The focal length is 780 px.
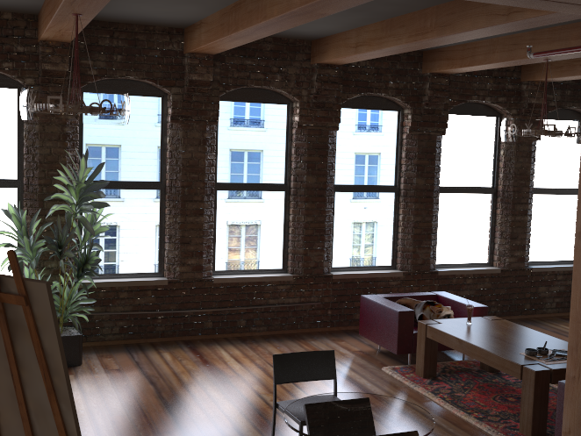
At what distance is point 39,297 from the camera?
11.4 ft

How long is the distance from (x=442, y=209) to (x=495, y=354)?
12.4 feet

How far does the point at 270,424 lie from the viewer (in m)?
6.15

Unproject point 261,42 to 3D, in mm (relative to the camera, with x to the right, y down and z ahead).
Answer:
(-314, -1943, 8614)

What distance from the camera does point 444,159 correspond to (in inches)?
390

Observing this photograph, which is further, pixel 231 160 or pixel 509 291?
pixel 509 291

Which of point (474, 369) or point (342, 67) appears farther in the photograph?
point (342, 67)

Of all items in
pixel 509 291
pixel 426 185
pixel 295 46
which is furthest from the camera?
pixel 509 291

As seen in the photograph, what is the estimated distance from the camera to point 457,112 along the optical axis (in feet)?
32.3

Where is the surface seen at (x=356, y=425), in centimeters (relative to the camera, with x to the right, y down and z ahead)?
(31, 96, 359)

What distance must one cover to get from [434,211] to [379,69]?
192 centimetres

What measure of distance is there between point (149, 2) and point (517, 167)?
546 centimetres

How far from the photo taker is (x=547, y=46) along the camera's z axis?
727cm

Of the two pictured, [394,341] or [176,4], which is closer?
[176,4]

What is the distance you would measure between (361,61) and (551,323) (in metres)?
4.26

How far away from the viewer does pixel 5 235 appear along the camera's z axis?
24.2 feet

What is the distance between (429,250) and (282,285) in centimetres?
200

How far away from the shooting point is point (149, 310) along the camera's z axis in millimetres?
8515

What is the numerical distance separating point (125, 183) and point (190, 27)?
5.91ft

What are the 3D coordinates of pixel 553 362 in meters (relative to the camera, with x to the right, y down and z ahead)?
(2.09, 1.15, 6.13)

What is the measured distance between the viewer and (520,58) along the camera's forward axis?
7645 mm

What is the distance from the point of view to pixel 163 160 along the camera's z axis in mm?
8554

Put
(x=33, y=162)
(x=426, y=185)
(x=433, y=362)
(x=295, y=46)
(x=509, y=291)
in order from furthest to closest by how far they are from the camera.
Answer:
(x=509, y=291) → (x=426, y=185) → (x=295, y=46) → (x=33, y=162) → (x=433, y=362)
